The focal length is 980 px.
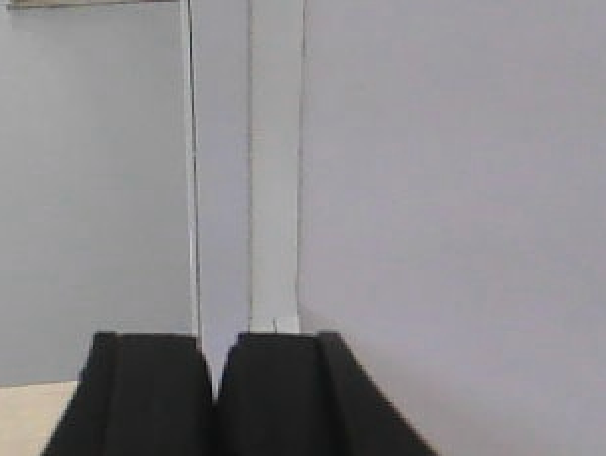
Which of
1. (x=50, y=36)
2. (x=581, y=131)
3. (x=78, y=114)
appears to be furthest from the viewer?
(x=50, y=36)

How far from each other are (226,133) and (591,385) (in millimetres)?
341

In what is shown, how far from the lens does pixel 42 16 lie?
255.1cm

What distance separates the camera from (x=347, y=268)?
0.628 meters

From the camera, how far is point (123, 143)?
1996 mm

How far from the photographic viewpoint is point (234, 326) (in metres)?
0.620

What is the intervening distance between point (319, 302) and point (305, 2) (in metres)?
0.205

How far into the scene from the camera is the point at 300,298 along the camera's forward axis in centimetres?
63.2

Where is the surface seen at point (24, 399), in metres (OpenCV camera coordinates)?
(-0.388, 0.239, 1.375)

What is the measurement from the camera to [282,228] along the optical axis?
23.17 inches

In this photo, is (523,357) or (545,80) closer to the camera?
(545,80)

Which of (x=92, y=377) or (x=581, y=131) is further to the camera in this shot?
(x=581, y=131)

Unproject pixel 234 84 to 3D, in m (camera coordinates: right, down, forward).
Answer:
(-0.037, -0.077, 0.526)

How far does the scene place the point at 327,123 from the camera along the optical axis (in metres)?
0.563

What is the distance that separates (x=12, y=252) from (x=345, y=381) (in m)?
1.651

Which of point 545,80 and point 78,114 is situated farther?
point 78,114

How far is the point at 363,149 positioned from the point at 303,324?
0.420 feet

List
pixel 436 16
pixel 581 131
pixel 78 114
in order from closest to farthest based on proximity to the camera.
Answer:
pixel 436 16 < pixel 581 131 < pixel 78 114

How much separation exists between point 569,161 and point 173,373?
21.22 inches

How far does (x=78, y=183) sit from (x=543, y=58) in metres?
1.414

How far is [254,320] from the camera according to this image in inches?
24.31

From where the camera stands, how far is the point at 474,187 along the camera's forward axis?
0.607 metres

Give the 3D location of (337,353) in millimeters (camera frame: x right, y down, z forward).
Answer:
(4, 13, 109)
